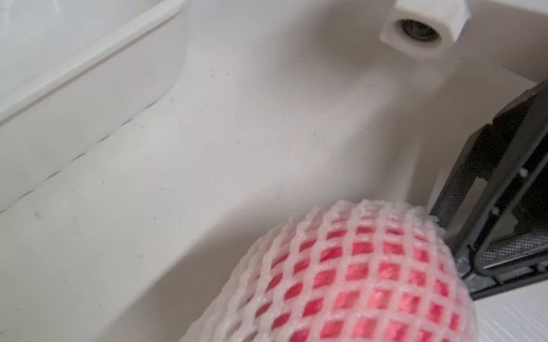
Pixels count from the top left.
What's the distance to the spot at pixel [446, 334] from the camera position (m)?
Its depth is about 0.12 m.
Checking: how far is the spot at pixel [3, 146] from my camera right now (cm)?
Roughly 15 cm.
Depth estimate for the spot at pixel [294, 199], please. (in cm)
The spot at pixel [294, 199] sits about 21 cm away.
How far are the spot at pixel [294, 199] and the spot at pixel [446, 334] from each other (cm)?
Approximately 11 cm.
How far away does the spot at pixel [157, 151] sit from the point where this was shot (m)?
That's 0.21 m.
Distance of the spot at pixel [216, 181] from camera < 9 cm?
no
